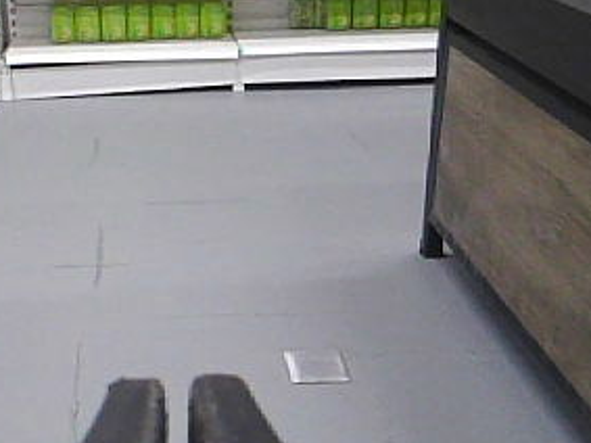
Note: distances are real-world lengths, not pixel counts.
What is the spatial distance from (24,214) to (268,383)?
1.074 meters

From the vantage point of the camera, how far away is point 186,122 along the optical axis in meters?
3.565

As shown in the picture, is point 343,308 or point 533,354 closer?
point 533,354

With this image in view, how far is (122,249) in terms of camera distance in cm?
253.2

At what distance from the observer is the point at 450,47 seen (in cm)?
227.4

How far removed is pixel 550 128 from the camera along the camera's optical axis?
5.872 ft

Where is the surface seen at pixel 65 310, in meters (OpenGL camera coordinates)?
(-0.505, -0.196, -2.230)

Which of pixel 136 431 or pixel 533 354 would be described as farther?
pixel 533 354

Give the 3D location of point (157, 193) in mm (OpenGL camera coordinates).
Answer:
(-392, 80, -2902)

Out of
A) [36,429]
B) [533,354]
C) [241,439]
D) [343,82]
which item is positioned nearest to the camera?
[241,439]

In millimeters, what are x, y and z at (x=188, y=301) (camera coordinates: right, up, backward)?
(-237, -179, -2278)

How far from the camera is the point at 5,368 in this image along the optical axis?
1989 millimetres

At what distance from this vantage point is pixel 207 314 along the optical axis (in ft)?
7.310

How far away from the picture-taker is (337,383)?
78.06 inches

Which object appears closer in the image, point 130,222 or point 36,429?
point 36,429

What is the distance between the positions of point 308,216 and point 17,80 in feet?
5.176

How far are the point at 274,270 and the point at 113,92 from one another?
1689 mm

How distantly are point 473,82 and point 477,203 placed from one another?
24.6cm

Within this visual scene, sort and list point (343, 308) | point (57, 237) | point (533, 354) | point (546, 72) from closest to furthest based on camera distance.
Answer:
point (546, 72), point (533, 354), point (343, 308), point (57, 237)

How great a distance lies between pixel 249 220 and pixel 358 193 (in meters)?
0.359

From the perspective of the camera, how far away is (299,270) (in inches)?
96.50

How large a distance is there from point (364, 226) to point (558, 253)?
3.106ft

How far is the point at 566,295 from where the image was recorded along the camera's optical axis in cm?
177.5
